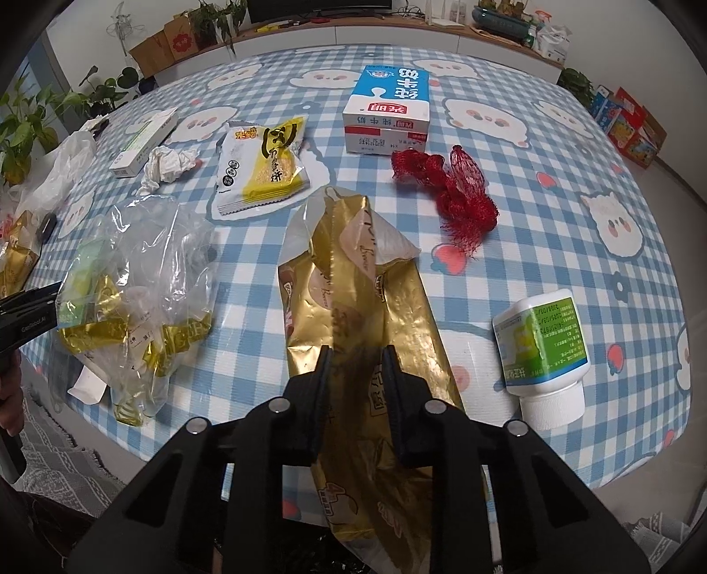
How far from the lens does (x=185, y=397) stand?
0.135m

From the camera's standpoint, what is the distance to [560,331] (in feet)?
0.340

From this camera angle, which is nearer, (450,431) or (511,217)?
(450,431)

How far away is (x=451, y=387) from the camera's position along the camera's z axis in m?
0.126

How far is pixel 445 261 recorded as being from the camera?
167 millimetres

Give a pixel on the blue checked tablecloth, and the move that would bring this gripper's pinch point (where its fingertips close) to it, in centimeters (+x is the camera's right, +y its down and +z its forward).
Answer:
(553, 230), offset (15.3, -8.3, 4.7)

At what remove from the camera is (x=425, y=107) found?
17.2 centimetres

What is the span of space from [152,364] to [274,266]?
0.098m

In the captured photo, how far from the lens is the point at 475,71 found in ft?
0.977

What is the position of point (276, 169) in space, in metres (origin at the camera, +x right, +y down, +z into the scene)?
(-0.065, -0.092, 0.191)

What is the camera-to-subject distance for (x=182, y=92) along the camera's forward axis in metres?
0.318

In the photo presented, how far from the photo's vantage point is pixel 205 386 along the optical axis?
13.9 cm

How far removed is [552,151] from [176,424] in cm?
41.6

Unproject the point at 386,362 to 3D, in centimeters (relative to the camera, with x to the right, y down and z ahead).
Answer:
(1.0, 3.0, 10.5)

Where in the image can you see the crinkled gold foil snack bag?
[354,283]

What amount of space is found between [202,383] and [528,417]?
18.6 cm

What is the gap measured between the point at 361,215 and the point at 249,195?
0.118m

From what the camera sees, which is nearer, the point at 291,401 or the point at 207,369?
the point at 291,401

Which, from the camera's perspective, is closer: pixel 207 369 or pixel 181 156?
pixel 207 369
